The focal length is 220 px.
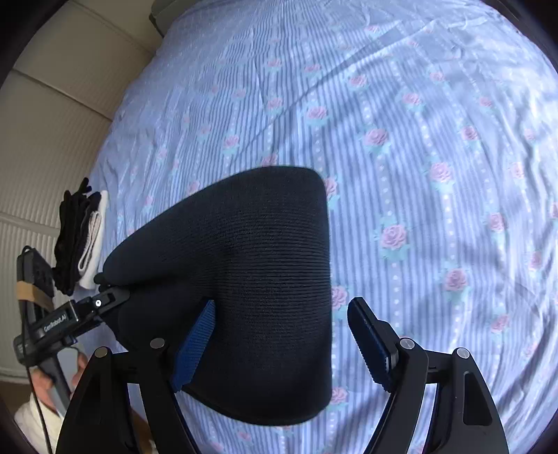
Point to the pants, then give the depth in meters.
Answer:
(251,272), 0.109 meters

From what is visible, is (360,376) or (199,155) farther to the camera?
(199,155)

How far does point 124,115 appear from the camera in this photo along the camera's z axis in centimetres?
53.5

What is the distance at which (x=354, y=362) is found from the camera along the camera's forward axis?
0.15 m

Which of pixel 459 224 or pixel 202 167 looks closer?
pixel 459 224

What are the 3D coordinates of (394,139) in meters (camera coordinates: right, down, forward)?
(0.100, -0.089, 0.157)

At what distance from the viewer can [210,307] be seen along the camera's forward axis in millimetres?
111

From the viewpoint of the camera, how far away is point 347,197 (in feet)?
0.55

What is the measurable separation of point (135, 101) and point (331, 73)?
72.5 cm

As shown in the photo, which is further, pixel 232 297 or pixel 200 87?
pixel 200 87

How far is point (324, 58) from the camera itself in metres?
0.20

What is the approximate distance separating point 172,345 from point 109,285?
161 millimetres

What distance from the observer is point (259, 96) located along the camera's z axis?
228 millimetres

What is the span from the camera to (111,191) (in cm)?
38.9

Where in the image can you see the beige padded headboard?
(52, 133)

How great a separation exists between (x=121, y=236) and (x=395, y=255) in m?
0.41

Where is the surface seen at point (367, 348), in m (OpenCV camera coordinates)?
(0.039, 0.050, 0.084)

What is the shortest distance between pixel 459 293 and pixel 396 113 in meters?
0.17

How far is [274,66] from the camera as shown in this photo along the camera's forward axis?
230mm
